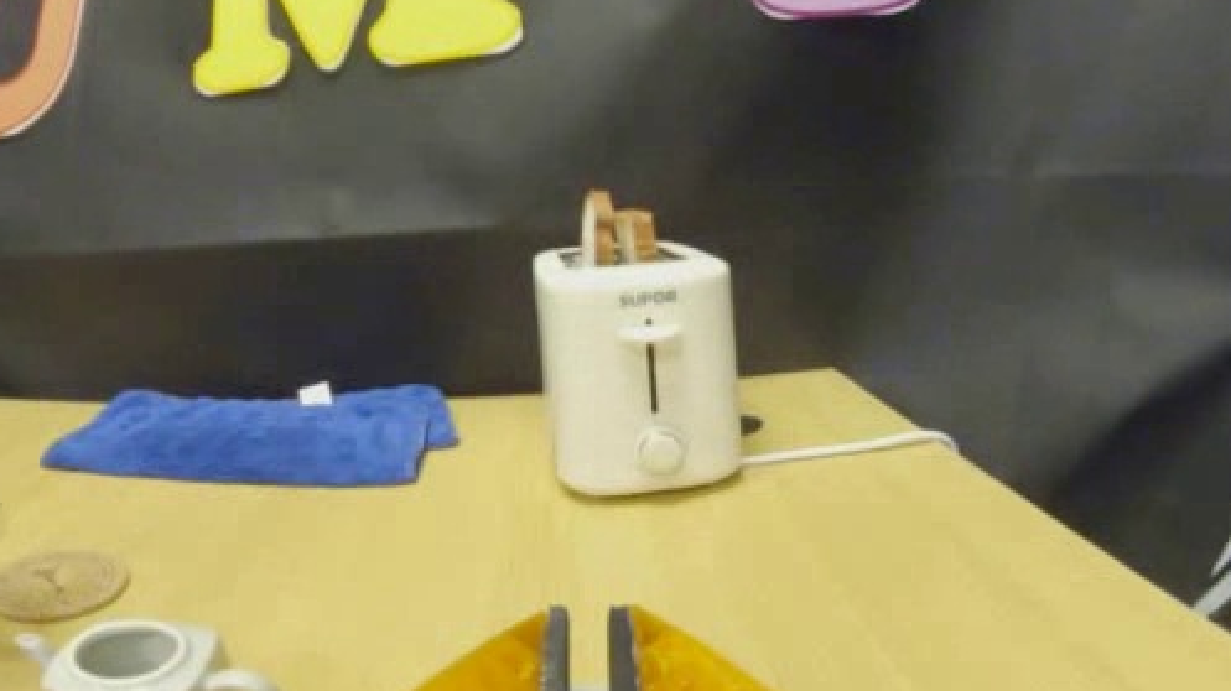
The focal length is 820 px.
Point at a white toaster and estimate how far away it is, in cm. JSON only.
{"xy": [632, 315], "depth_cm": 50.8}
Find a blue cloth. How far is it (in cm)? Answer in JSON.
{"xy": [357, 439], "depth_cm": 66.2}
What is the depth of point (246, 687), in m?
0.238
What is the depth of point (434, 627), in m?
0.376
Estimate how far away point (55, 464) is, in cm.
61.7
